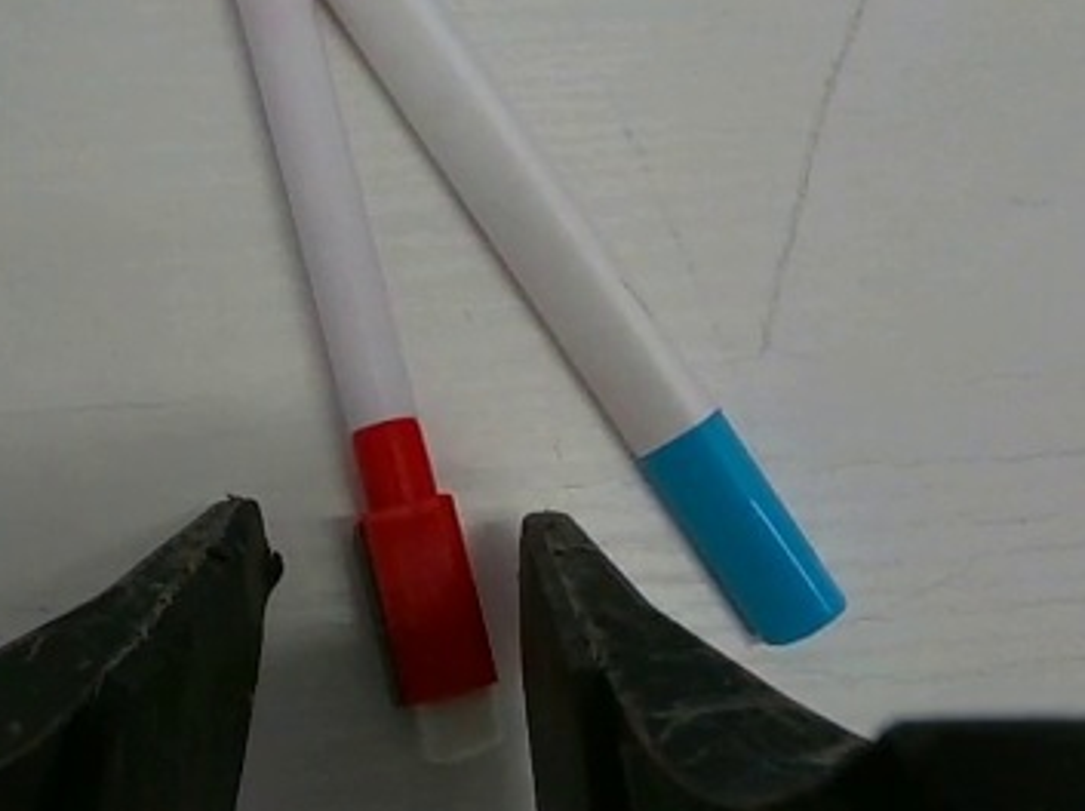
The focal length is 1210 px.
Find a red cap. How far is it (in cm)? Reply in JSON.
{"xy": [413, 542], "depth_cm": 15.0}
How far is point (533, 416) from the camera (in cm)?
16.3
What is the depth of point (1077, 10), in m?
0.189
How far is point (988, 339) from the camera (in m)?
0.175
